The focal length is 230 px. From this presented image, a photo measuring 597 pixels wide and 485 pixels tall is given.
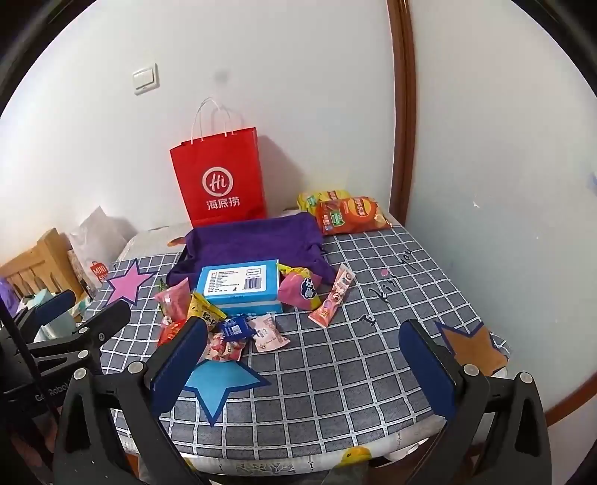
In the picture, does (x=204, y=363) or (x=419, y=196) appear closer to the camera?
(x=204, y=363)

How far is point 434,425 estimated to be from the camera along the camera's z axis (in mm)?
208

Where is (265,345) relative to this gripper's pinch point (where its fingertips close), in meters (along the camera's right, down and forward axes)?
(-0.061, 0.109, 0.212)

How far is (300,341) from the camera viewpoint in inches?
14.07

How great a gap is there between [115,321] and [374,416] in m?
0.311

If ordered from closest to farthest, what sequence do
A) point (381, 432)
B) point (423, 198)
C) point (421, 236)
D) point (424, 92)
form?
point (381, 432), point (424, 92), point (423, 198), point (421, 236)

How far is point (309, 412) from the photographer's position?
25.8cm

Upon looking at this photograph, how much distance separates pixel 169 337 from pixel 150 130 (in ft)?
1.987

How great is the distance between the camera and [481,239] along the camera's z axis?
1.462 ft

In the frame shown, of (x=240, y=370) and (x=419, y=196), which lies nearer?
(x=240, y=370)

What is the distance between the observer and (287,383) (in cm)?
29.5

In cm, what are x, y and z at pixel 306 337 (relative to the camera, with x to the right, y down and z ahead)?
(0.6, 13.9, 36.3)

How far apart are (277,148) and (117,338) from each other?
66.5cm

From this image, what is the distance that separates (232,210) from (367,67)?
61.4 cm

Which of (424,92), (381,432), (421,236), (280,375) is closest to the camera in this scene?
(381,432)

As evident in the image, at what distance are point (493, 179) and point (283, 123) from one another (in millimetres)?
586

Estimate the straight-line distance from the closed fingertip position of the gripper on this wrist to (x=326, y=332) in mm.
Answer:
261

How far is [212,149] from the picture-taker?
0.501 metres

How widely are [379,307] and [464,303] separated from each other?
0.190 m

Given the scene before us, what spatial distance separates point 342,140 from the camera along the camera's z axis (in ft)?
2.183

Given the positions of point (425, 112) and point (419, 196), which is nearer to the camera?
point (425, 112)

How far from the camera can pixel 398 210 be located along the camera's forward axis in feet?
2.660

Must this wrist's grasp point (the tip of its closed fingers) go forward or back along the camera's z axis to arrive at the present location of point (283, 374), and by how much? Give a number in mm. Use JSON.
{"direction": "forward", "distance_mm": 177}

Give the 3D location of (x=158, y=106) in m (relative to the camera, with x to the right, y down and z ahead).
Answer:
(-0.432, -0.442, 0.480)

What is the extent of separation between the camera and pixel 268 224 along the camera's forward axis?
61.3 centimetres

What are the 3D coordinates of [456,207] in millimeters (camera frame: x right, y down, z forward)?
(421, -126, 520)

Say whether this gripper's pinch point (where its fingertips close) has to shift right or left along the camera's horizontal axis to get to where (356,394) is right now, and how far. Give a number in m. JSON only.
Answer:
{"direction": "right", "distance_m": 0.074}
